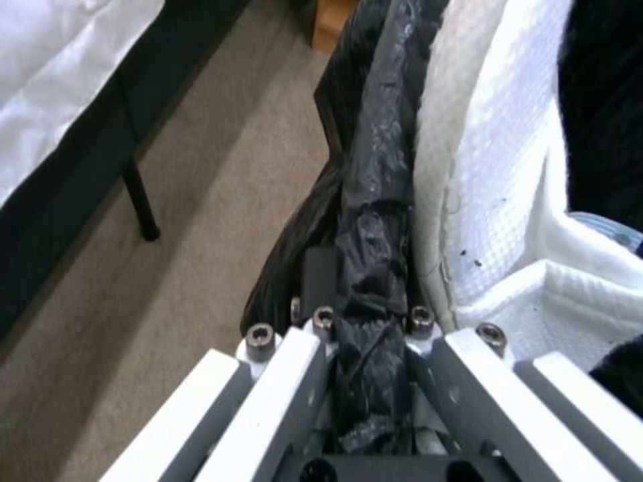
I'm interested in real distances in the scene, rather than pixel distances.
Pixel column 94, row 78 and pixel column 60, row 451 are 40.8 cm apart.
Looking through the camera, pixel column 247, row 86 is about 82.4 cm away.
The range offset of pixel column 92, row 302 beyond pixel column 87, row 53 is 26.8 cm.
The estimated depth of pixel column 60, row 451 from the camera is 45.7 cm.
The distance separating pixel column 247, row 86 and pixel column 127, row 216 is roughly 37.8 cm.
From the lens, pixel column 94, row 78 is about 28.5 cm away.
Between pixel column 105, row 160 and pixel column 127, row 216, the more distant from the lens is pixel column 127, row 216.
